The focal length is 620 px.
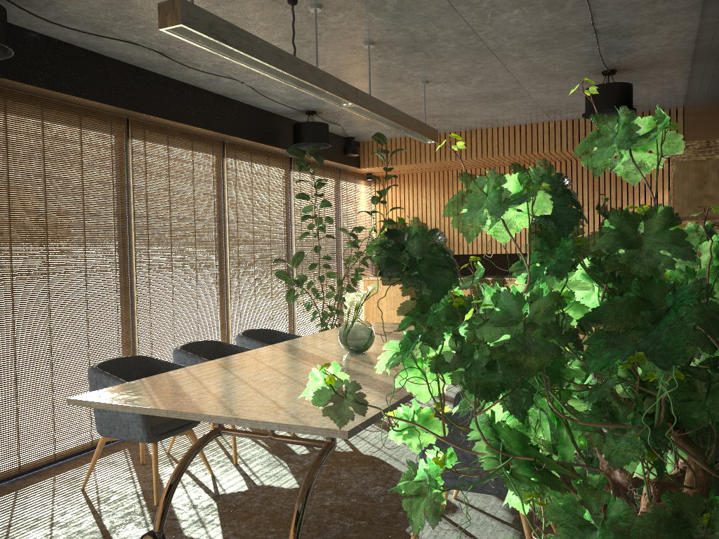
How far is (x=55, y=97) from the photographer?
5.17 m

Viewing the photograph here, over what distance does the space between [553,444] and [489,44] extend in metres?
5.09

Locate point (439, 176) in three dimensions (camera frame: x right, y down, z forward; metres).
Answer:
(1.37, -1.59, 10.64)

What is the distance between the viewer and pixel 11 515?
422 cm

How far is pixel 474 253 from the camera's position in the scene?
1043 centimetres

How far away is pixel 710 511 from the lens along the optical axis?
57 centimetres

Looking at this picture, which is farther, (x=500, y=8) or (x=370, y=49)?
(x=370, y=49)

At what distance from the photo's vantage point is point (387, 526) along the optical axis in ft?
12.9

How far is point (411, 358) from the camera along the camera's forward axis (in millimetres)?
1039

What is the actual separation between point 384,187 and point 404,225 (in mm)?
7355

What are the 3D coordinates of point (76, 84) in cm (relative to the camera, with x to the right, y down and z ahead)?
(-234, -153, 516)

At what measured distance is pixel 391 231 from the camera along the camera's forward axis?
0.95m

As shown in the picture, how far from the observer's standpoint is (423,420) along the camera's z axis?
1.11m

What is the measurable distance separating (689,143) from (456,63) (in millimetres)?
3051

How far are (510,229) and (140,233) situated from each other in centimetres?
575

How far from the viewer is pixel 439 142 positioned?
31.0ft

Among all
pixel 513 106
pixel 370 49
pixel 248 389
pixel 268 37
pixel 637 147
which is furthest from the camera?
pixel 513 106

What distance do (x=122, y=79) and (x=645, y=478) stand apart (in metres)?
5.70

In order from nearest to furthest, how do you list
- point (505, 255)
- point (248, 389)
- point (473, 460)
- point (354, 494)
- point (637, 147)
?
1. point (637, 147)
2. point (473, 460)
3. point (248, 389)
4. point (354, 494)
5. point (505, 255)

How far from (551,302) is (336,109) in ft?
24.0

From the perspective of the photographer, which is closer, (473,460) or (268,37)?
(473,460)

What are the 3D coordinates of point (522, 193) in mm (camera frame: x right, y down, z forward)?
(219, -102, 837)

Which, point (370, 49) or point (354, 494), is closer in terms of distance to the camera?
point (354, 494)
